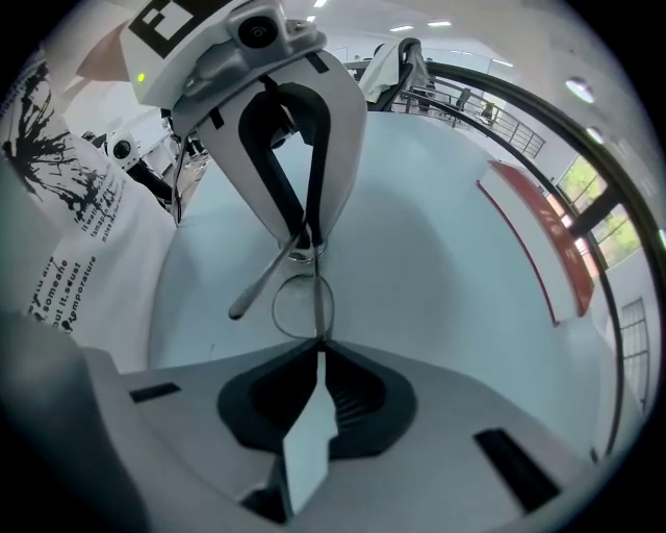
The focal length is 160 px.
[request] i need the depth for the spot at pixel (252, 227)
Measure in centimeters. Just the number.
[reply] 18.4
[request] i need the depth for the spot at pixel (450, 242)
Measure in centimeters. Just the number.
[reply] 15.5
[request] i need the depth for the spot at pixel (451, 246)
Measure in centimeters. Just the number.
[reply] 15.2
